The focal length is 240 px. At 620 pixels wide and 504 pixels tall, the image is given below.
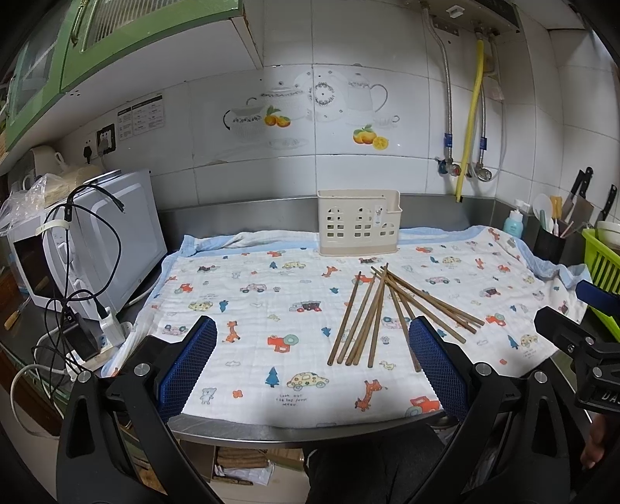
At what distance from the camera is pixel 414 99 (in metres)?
0.522

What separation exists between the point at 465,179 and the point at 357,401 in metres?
0.723

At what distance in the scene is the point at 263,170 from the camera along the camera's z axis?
0.589 meters

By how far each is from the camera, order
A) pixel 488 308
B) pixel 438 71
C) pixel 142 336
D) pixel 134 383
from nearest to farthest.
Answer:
pixel 134 383 → pixel 142 336 → pixel 488 308 → pixel 438 71

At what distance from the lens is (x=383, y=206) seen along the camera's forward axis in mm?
505

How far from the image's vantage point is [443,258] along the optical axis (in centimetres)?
53.1

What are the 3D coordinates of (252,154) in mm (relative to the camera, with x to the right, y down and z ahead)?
(-156, -249, 566)

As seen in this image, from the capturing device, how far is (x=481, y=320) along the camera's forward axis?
1.091 feet

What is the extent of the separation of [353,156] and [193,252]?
496 mm

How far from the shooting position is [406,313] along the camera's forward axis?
37.4 cm

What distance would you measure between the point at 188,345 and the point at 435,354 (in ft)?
0.330

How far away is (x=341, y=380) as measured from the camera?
0.270 meters

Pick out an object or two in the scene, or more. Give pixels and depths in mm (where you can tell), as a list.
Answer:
- white microwave (85, 237)
- beige slotted utensil holder (359, 222): 521 mm

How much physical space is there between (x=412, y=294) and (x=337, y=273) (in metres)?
0.161

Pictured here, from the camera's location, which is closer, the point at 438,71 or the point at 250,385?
the point at 250,385

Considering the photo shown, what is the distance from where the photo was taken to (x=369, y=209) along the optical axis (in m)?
0.505

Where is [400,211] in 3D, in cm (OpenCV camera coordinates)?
(20.3, -9.1, 51.9)

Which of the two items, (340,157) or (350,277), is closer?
(350,277)
